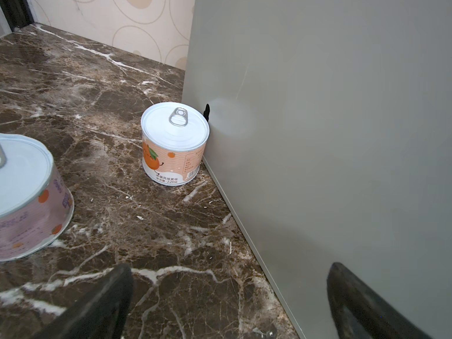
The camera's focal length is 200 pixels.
Prompt: sideways offset the orange tin at pixel [174, 143] vs gripper
Tell me briefly.
Response: Around 5.4 cm to the left.

Prompt: how far do my fingers have to go to hit the pink tin at pixel [5, 197], each way
Reply in plain English.
Response: 15.1 cm to the left, 0.8 cm up and 5.1 cm forward in the hand's frame.

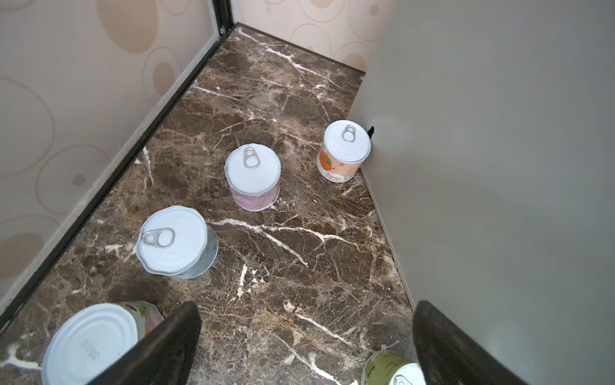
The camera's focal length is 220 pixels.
Prompt: sideways offset the pink can at pixel [253, 176] vs gripper
Tell me briefly.
Response: Around 6.6 cm to the left.

Prompt: how far do my fingers have to go to hit the upturned can at pixel [93, 343], each way
Reply in plain English.
Response: 19.9 cm to the left, 12.3 cm down and 6.4 cm forward in the hand's frame.

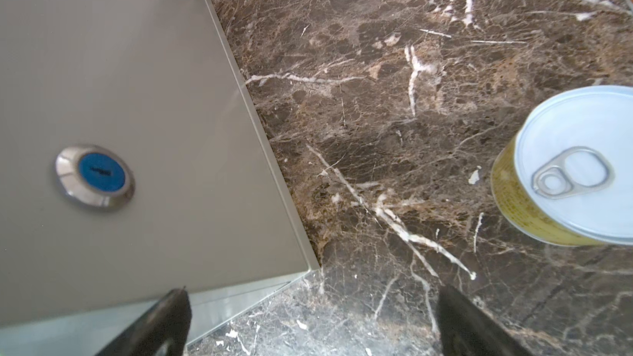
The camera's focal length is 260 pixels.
Prompt: sideways offset the yellow can at pixel [601, 166] vs gripper
Tell me briefly.
Response: Around 14.5 cm to the right.

